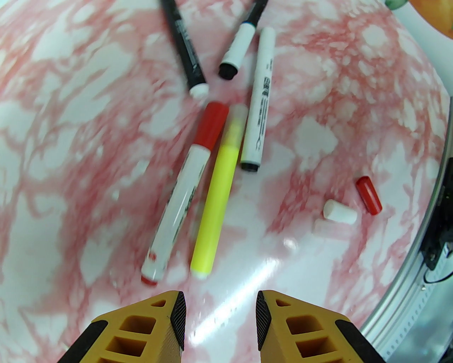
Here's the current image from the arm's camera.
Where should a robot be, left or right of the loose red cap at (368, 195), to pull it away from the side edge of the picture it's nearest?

left

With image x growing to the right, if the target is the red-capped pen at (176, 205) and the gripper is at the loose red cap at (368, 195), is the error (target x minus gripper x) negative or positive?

negative

